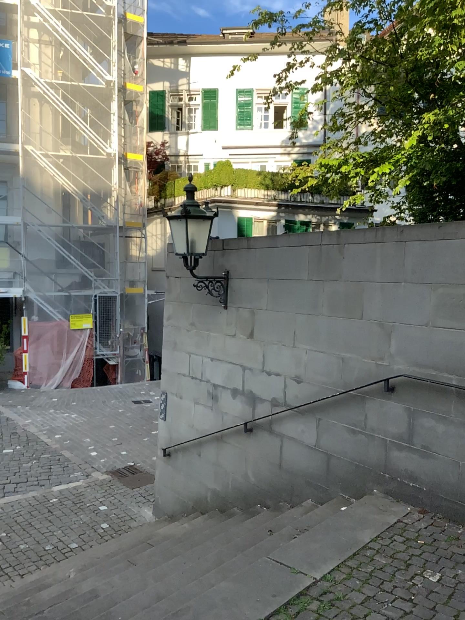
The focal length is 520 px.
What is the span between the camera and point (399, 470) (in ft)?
12.4

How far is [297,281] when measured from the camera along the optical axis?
4.69 m

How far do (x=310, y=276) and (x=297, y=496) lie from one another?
75.2 inches

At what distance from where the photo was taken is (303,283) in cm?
464

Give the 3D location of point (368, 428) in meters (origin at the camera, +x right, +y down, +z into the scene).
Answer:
(1.06, 0.97, 4.03)

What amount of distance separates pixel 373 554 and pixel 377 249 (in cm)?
214

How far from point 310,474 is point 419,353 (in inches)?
58.5

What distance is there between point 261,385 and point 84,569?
2188 mm

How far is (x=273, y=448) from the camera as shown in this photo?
188 inches

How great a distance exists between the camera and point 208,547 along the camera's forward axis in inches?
140

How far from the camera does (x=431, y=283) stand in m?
3.64

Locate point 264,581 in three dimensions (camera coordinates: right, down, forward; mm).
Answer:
(179, 1531, 2861)

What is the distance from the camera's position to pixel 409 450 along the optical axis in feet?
12.3

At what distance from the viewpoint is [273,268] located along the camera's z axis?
4902 mm

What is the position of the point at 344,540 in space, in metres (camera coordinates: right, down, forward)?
(0.71, 1.50, 3.30)

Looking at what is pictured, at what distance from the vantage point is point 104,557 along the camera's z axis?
4.33 metres
